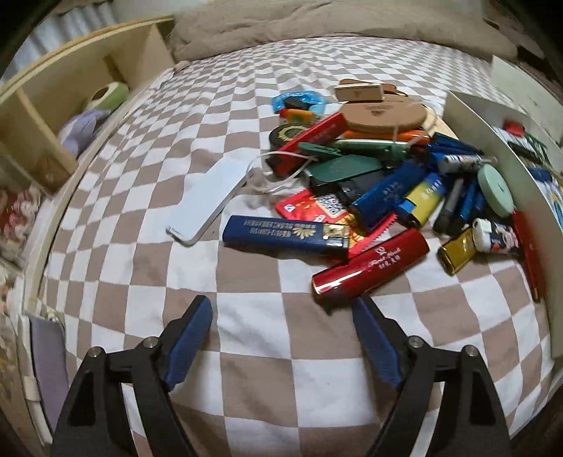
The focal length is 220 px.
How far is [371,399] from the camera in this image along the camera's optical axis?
3.11 inches

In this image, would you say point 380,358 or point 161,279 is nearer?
point 380,358

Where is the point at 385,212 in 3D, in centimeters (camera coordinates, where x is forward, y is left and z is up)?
(13.3, -7.2, 1.8)

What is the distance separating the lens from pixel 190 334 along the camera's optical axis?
8.5cm

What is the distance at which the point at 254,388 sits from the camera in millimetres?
92

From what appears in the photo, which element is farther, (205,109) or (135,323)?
(205,109)

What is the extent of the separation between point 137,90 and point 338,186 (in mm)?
828

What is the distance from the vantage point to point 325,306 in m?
0.113

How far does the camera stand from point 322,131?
159 millimetres

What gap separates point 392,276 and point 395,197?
0.057 m

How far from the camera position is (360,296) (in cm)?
10.6

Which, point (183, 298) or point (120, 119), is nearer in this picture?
point (183, 298)

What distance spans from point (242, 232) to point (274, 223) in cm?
2.2

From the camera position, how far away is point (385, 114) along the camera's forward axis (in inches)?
6.46

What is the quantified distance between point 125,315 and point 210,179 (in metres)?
0.133

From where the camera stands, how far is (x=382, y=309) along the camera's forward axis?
0.106 meters

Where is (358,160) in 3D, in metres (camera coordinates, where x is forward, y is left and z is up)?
(0.162, -0.066, 0.065)
